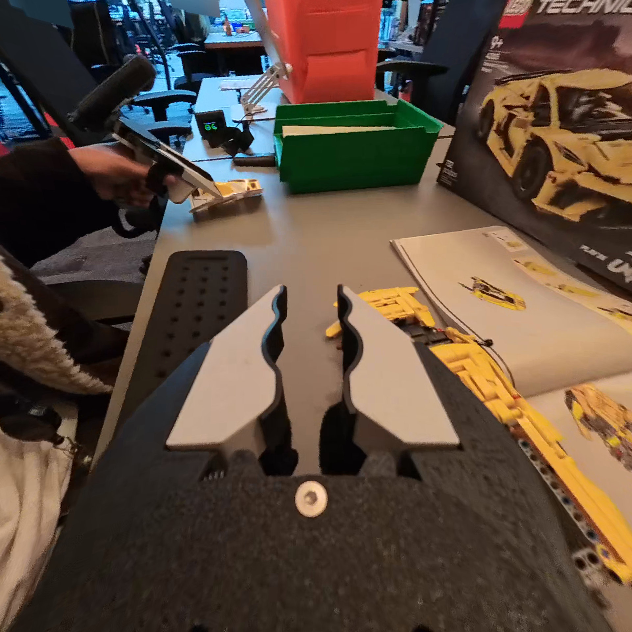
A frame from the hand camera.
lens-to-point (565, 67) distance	32 cm.
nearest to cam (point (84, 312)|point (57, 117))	Point (84, 312).
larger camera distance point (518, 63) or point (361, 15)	Point (361, 15).
